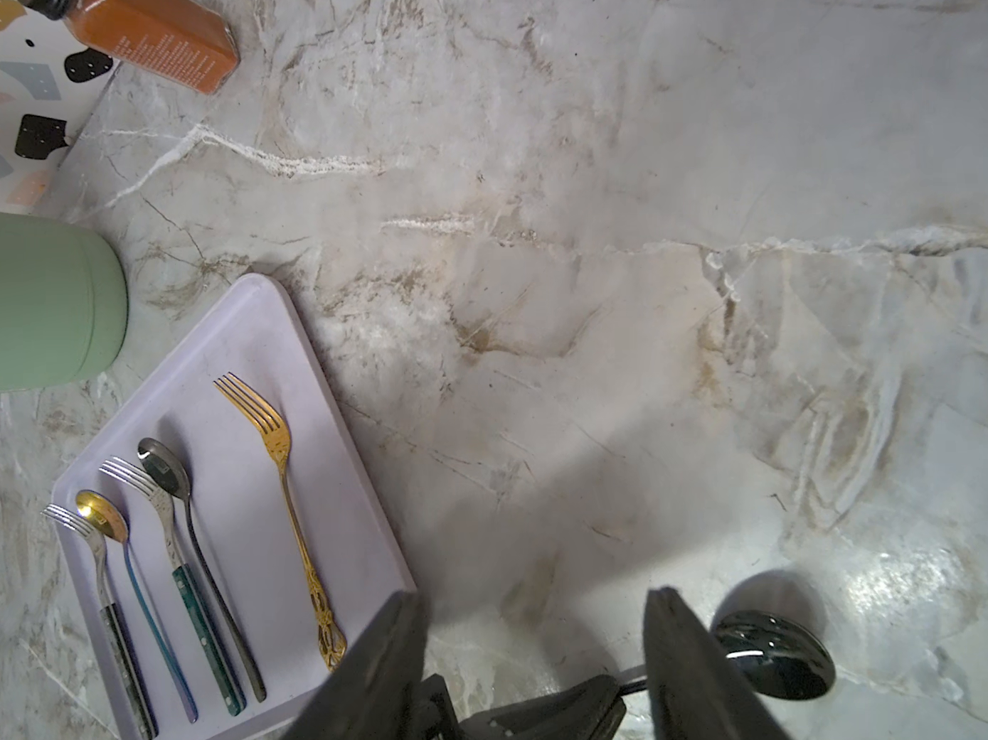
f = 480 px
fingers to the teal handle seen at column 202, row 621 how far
About 0.415m
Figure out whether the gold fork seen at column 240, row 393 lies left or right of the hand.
Left
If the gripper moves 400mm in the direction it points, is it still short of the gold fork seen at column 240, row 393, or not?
No
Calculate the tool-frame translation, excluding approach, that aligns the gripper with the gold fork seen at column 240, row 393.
Left: 0.225m, then down: 0.105m
